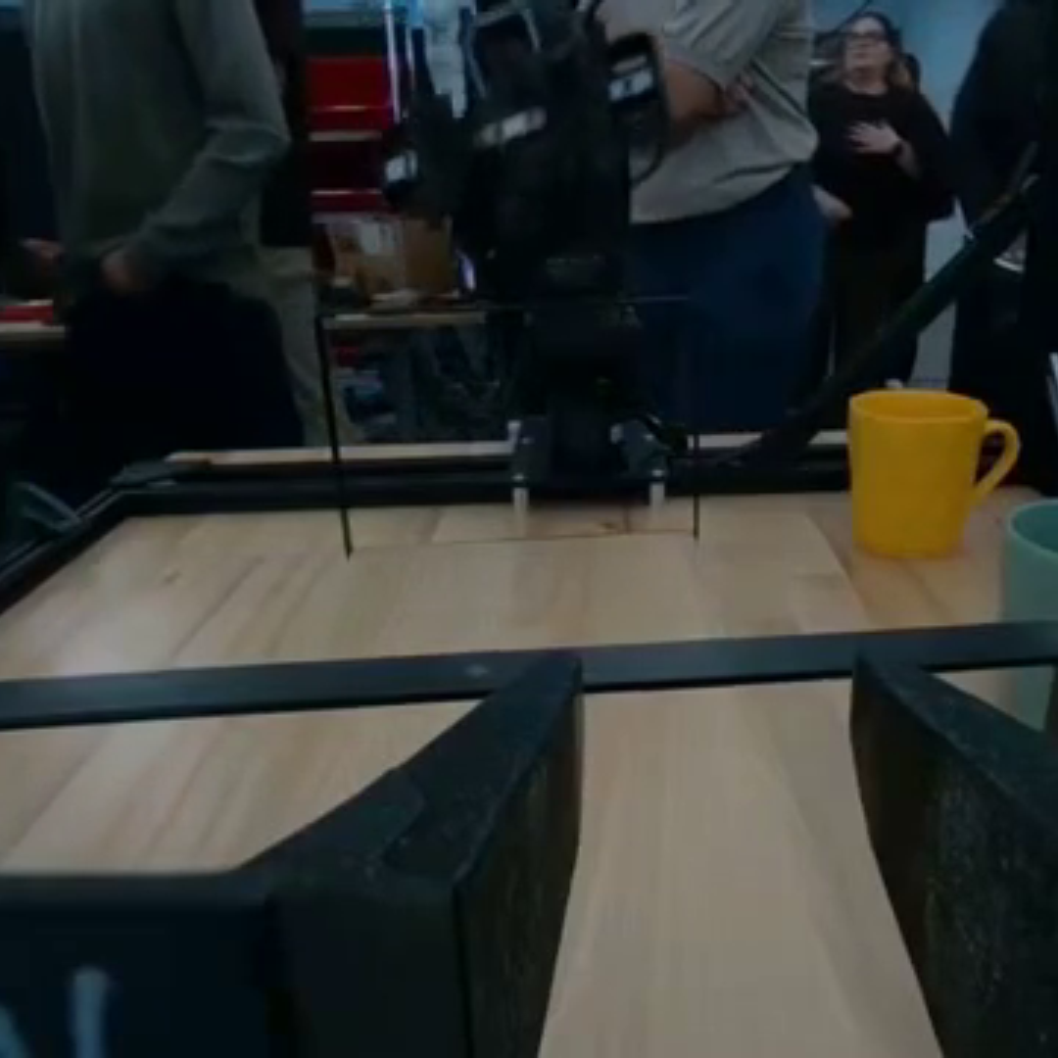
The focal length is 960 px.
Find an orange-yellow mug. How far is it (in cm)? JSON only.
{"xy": [918, 430], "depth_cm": 60.1}
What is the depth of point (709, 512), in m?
0.726
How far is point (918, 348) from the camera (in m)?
0.771
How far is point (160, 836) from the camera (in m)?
0.375
